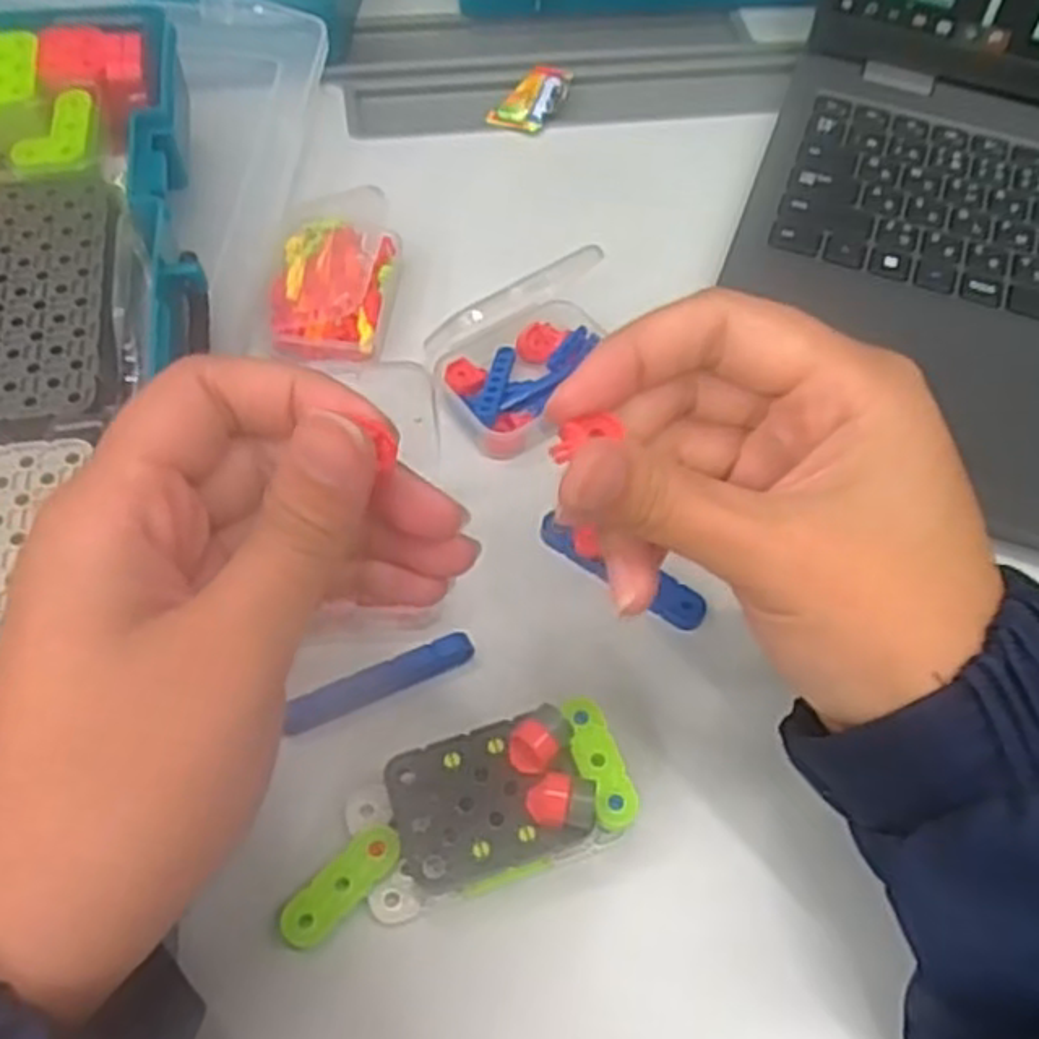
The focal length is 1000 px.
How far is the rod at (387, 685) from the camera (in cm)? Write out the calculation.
Edge pixels: (283, 721), (471, 642)
True span ≈ 6.2 cm
Span in pixels = √((471 − 283)² + (721 − 642)²) = 204 px
Depth = focal length × true span / span in pixels = 1000 × 6.2 / 204 = 30.4 cm
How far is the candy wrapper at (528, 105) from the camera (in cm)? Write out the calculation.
Edge pixels: (564, 70), (507, 129)
True span ≈ 3.8 cm
Span in pixels = √((564 − 507)² + (129 − 70)²) = 82 px
Depth = focal length × true span / span in pixels = 1000 × 3.8 / 82 = 46.3 cm
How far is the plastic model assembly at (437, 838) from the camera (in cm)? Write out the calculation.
Edge pixels: (278, 921), (635, 784)
True span ≈ 10.3 cm
Span in pixels = √((635 − 278)² + (921 − 784)²) = 382 px
Depth = focal length × true span / span in pixels = 1000 × 10.3 / 382 = 27.0 cm
